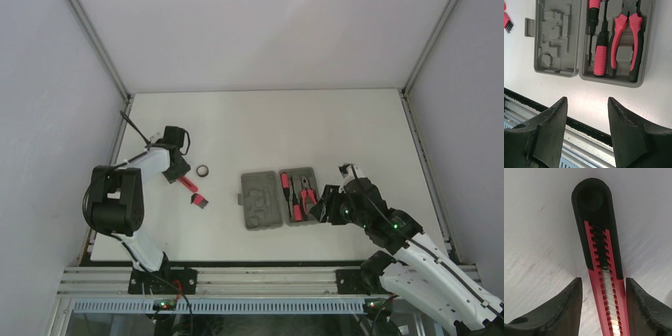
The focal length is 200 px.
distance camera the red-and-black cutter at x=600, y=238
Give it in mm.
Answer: 129
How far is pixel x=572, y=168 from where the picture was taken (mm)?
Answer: 131
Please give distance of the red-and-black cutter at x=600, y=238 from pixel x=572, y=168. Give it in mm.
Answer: 48
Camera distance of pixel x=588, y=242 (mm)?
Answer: 130
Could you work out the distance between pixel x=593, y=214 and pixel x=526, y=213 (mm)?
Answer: 49
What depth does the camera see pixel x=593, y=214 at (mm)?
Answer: 123
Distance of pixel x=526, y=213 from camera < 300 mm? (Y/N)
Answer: Y
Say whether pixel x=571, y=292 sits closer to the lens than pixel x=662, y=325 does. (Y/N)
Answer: N
